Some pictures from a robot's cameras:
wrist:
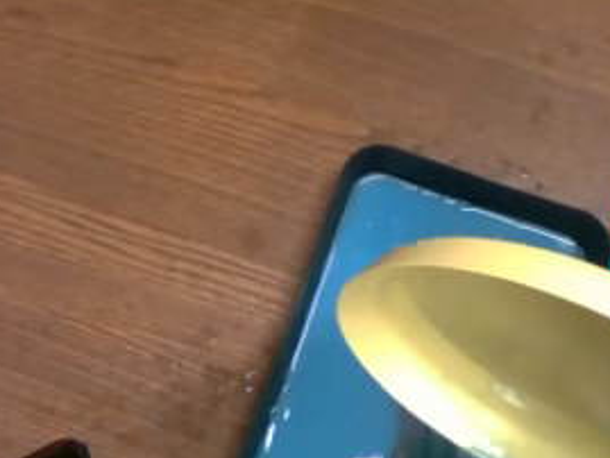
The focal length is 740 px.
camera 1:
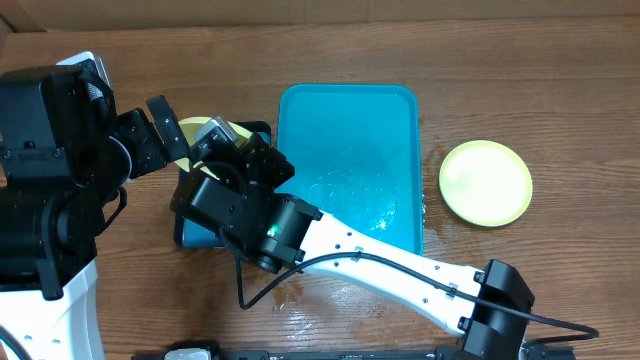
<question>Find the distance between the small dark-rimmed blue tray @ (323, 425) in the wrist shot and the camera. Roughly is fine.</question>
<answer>0.47 meters</answer>
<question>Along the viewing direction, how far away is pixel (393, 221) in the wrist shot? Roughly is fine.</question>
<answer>0.51 meters</answer>
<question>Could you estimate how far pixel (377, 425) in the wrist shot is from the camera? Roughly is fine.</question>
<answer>0.47 meters</answer>
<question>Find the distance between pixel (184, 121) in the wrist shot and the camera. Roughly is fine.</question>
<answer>0.55 meters</answer>
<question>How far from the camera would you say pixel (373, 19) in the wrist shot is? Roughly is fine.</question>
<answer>0.57 meters</answer>
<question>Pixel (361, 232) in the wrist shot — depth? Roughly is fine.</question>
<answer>0.51 meters</answer>
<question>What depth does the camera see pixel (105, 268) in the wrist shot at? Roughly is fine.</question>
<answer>0.52 meters</answer>
